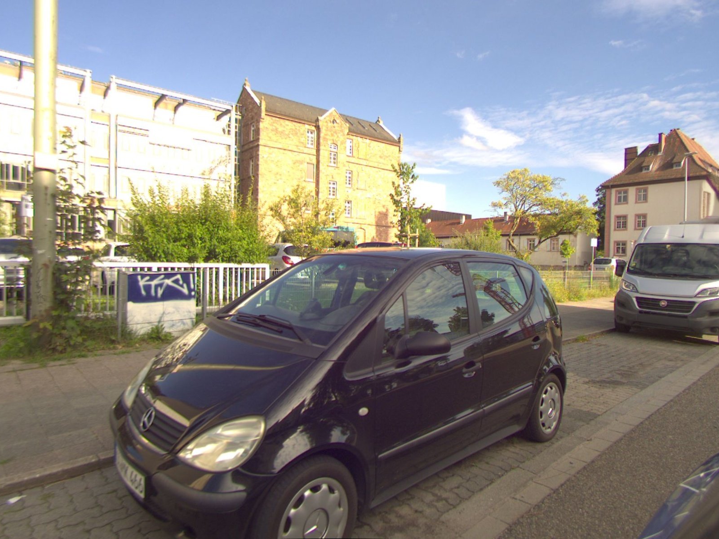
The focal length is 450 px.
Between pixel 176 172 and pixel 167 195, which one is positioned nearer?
pixel 167 195

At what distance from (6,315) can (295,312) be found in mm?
5895

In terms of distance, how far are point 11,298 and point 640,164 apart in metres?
70.3

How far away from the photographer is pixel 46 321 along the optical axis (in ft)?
18.4

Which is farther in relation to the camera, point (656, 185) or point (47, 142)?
point (656, 185)

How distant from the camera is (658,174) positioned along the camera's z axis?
189ft

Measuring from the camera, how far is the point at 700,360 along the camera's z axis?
759 cm

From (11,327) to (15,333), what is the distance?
0.88 meters

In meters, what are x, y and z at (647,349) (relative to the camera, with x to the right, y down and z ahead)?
(5.18, 1.38, 8.36)

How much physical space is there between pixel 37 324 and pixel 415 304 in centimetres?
490

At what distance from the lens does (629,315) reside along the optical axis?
9762 millimetres

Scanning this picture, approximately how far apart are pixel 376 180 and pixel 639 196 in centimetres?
3370

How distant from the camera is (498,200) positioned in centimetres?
1800

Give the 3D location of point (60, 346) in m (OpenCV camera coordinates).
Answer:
(-4.00, 0.99, 5.77)

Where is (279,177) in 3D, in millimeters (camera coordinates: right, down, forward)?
(-9383, -10357, 51676)

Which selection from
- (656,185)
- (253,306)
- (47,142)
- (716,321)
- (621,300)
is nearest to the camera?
(253,306)

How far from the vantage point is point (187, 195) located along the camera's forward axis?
995 cm

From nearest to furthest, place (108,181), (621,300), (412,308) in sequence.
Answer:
(412,308)
(621,300)
(108,181)

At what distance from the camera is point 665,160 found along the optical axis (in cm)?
5862

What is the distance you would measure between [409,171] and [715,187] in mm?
57919

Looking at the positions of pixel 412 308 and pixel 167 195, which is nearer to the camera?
pixel 412 308

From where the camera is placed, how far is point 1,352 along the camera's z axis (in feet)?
18.0

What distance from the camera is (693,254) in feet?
43.5
